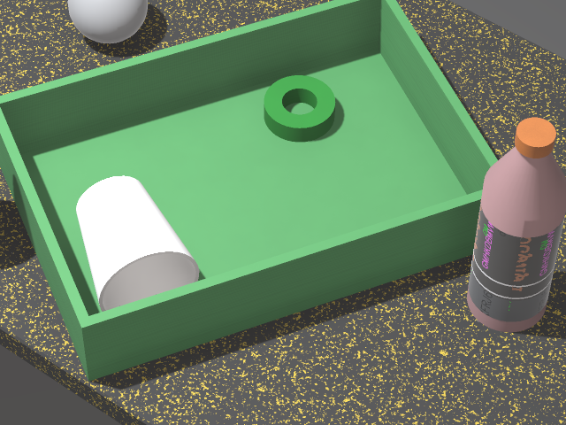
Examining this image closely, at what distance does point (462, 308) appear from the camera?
5.048 feet

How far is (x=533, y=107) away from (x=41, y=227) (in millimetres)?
481

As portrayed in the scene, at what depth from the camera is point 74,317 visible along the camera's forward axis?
1452 mm

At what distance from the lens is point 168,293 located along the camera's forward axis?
145.3 cm

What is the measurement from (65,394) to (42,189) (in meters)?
0.68

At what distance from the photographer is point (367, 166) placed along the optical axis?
163.2 cm

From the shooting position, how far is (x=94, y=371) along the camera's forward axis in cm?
148.2

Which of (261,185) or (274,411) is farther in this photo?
(261,185)

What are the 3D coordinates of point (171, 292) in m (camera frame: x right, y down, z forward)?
(-0.089, 0.064, 1.453)

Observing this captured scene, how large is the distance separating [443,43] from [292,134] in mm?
192

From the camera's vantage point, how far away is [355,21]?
5.519 feet

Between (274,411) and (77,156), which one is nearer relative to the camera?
(274,411)

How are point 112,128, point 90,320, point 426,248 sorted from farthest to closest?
point 112,128
point 426,248
point 90,320

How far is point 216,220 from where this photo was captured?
1592mm

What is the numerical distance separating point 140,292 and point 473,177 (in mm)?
305

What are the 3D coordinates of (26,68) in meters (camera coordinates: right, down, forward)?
(-0.240, -0.134, 1.707)

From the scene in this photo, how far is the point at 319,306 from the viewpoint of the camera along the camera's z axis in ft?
5.05
